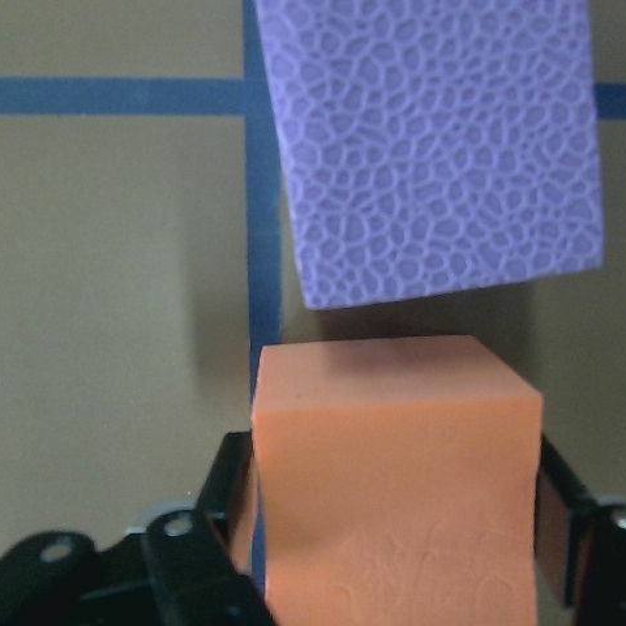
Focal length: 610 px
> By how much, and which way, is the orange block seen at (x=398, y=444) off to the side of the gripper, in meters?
right by 0.001
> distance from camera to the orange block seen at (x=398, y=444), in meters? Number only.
0.125
